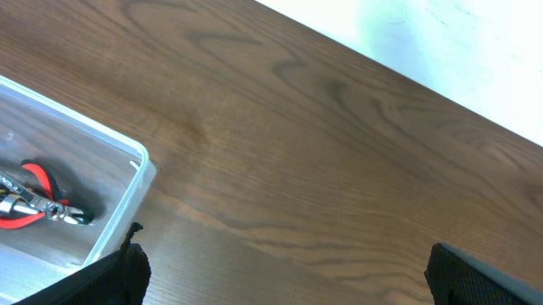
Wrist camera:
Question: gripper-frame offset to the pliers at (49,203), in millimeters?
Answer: left: 282, down: 118, forward: 217

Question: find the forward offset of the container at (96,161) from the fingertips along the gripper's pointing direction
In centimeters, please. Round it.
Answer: 27

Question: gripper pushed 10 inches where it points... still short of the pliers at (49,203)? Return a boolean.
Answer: False

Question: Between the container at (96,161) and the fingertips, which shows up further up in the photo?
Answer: The container at (96,161)

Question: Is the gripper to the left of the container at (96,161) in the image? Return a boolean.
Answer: False

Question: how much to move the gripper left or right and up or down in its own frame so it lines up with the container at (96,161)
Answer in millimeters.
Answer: left: 252, down: 89

